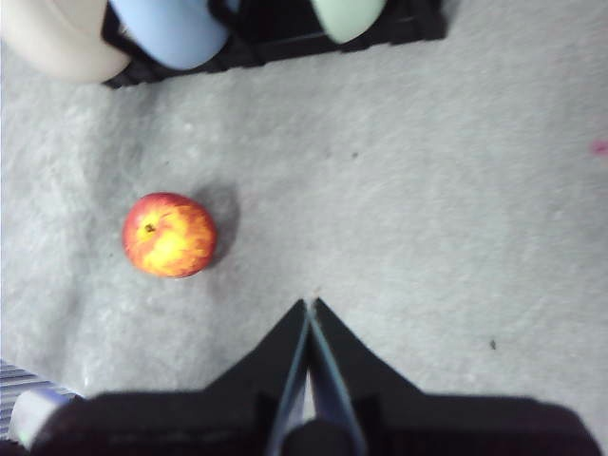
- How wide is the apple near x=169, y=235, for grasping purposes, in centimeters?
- 7.7 cm
